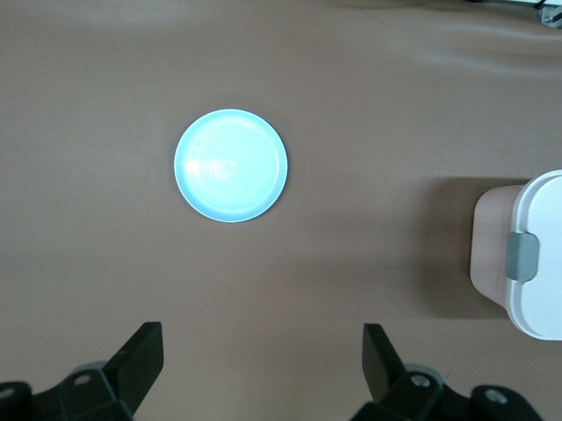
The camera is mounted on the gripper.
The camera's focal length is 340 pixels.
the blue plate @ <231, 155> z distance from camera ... 57.1 cm
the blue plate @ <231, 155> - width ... 18.6 cm
